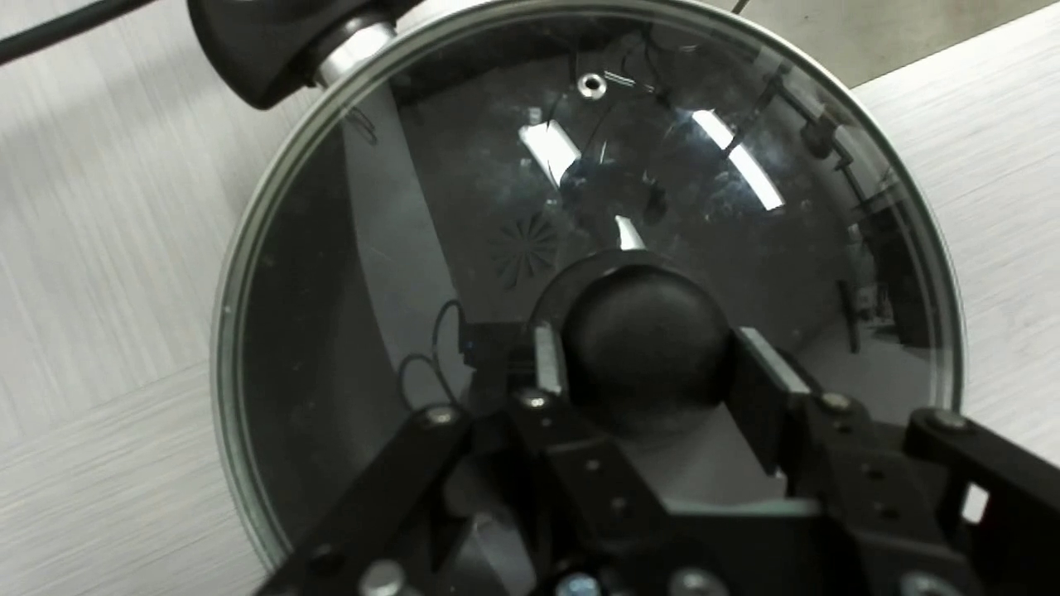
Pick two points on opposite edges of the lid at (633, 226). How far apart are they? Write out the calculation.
Physical span ≈ 23.7 cm
Endpoints: (217, 320), (903, 166)
Span in pixels = sqrt((903 - 217)^2 + (320 - 166)^2) = 703 px
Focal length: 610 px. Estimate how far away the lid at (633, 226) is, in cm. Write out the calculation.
Distance from the camera = focal length * physical span / span in pixels = 610 * 23.7 / 703 = 20.6 cm
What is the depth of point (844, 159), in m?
0.215
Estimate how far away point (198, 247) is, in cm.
30.0
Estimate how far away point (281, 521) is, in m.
0.199
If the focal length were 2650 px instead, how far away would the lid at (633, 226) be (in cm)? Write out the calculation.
Distance from the camera = focal length * physical span / span in pixels = 2650 * 23.7 / 703 = 89.3 cm
